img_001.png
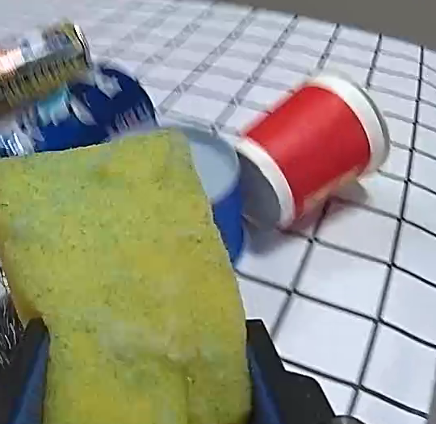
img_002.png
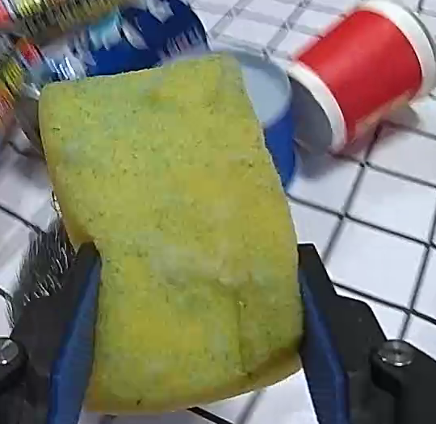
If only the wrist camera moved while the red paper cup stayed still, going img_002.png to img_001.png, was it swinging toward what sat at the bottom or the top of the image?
The top
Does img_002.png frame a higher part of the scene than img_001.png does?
No
